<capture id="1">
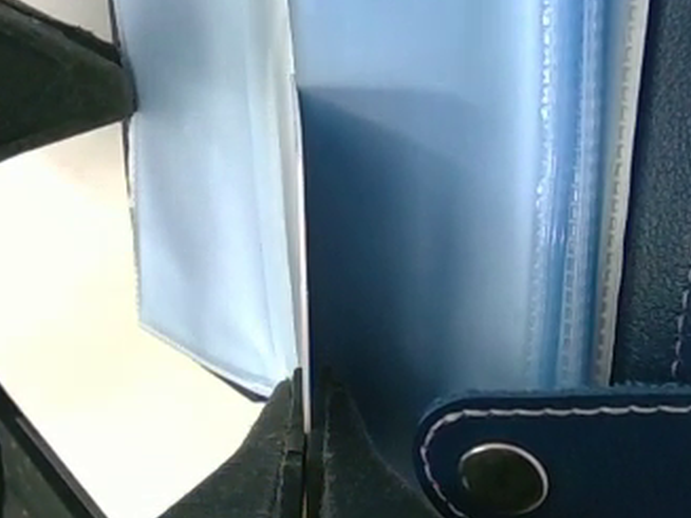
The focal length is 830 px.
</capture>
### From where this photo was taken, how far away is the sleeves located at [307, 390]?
approx. 13.4 cm

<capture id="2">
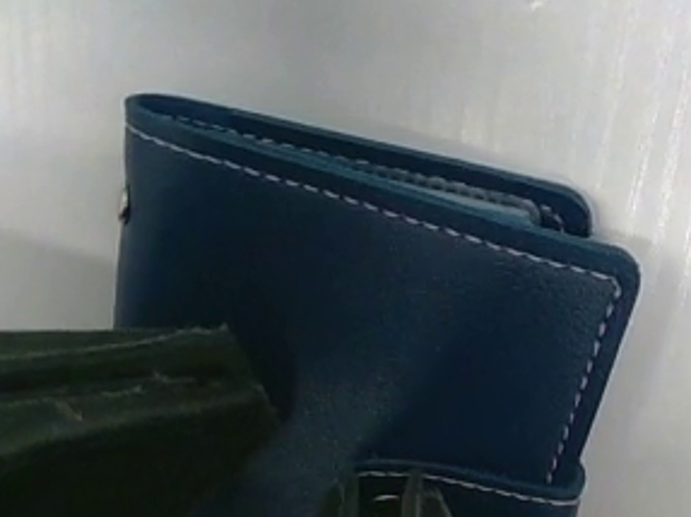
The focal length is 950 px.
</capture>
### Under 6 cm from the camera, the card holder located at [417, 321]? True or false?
false

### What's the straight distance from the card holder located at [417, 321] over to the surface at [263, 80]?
approx. 4.1 cm

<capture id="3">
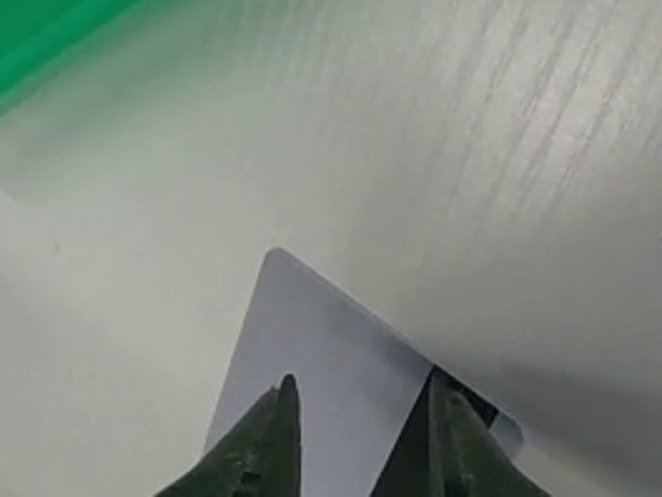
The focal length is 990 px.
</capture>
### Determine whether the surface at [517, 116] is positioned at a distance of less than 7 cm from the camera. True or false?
false

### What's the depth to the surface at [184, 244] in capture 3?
approx. 18.2 cm

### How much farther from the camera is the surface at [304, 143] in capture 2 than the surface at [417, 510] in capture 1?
5.4 cm

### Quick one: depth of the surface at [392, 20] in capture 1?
approx. 11.5 cm

